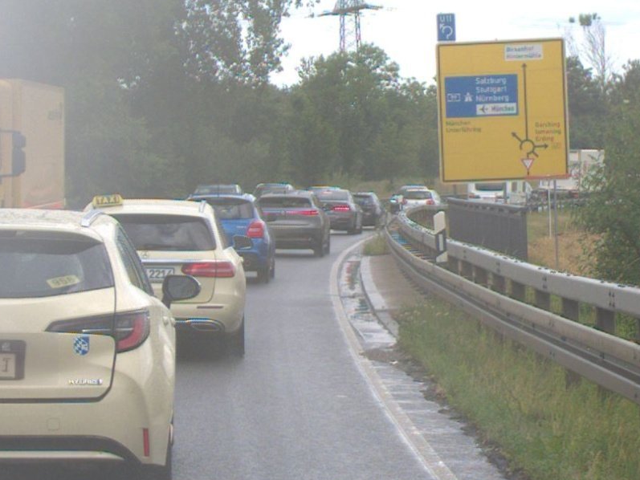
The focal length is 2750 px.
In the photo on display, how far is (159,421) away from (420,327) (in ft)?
60.0

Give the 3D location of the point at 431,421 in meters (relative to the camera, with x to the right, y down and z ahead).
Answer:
(0.76, 1.23, 18.98)

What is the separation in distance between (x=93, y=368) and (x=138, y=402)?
0.25 meters

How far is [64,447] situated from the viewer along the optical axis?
12.3 m

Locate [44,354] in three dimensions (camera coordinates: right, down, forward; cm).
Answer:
(-123, 51, 1230)

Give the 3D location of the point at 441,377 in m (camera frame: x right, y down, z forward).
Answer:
(1.01, 1.13, 22.94)

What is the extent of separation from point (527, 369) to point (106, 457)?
9307 millimetres

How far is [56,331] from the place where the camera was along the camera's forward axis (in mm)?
12393

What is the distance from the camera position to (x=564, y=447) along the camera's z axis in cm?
1513

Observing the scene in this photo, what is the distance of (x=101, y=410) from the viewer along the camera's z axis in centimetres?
1237

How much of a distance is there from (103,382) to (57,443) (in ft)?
1.14

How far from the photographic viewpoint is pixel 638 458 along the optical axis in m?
14.7

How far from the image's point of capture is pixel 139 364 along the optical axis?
1246cm

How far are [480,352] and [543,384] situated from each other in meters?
3.85

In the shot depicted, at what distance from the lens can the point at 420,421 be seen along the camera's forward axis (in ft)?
61.2

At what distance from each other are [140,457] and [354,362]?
12.8 metres

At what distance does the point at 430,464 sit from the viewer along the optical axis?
51.5 ft

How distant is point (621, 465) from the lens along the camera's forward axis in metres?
14.3
